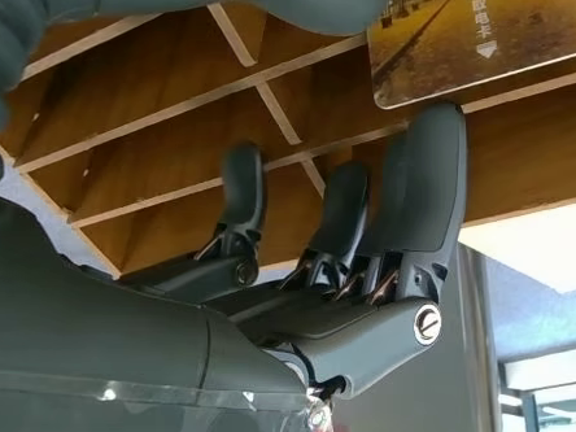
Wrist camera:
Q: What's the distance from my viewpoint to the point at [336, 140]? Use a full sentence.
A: The camera is separated from the point at [336, 140] by 0.143 meters.
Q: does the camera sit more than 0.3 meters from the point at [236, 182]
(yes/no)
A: no
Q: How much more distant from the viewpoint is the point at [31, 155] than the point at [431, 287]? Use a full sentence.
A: The camera's distance to the point at [31, 155] is greater than its distance to the point at [431, 287] by 0.057 meters.
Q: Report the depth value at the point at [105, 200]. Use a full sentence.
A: The depth at the point at [105, 200] is 0.188 meters.
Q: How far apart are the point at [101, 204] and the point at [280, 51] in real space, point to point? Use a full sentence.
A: The vector from the point at [101, 204] to the point at [280, 51] has a length of 0.086 meters.
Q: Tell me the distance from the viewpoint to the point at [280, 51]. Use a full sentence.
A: The distance between the lens and the point at [280, 51] is 0.134 meters.
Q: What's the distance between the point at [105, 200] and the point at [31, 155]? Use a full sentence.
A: Taking depth into account, the point at [105, 200] and the point at [31, 155] are 0.024 meters apart.
